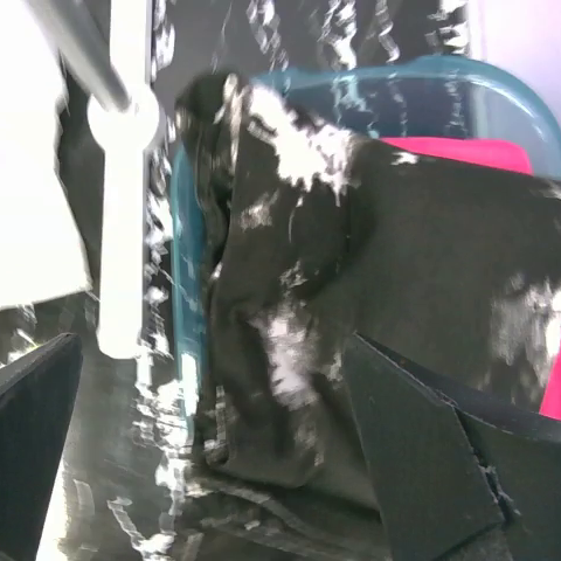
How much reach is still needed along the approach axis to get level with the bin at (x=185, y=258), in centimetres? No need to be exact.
~12 cm
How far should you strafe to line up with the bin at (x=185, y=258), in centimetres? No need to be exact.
left 2 cm
